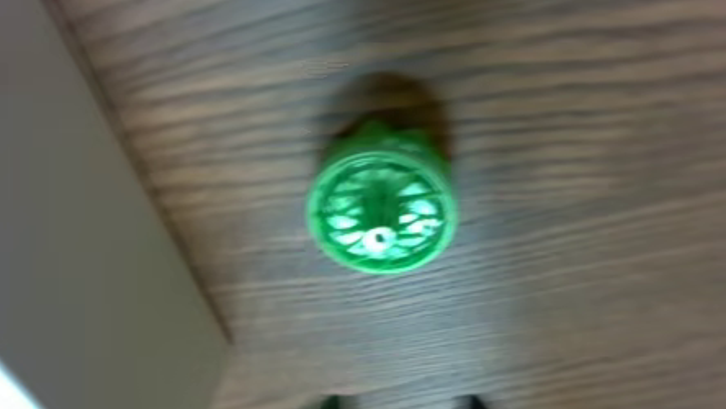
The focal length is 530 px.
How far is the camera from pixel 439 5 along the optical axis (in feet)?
0.543

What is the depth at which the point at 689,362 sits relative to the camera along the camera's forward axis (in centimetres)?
24.1

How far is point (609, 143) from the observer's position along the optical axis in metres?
0.185

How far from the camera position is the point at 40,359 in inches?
5.96

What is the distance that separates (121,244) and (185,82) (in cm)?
6.1

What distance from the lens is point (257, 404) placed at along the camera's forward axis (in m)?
0.275

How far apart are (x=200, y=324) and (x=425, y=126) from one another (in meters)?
0.129

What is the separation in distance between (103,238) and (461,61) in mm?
134

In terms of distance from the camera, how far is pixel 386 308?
23.3cm

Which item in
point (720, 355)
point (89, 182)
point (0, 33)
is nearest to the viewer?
point (0, 33)

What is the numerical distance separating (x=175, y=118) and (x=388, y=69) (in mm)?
77

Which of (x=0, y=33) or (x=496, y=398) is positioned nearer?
(x=0, y=33)

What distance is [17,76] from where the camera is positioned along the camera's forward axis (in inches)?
6.41

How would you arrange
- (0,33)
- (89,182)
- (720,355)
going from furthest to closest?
1. (720,355)
2. (89,182)
3. (0,33)

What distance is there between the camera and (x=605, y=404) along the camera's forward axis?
10.24 inches

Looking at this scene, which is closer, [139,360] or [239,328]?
[139,360]

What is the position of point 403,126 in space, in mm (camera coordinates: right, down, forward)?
(14, -27, 187)

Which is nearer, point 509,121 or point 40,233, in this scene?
point 40,233

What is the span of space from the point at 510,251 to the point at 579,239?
0.027 m

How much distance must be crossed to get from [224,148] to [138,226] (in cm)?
4.5

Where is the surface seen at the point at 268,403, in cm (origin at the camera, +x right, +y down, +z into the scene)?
(-4.8, 10.3, 27.4)

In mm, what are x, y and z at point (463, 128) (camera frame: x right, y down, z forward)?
(36, -27, 186)

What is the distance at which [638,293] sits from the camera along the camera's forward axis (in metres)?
0.220
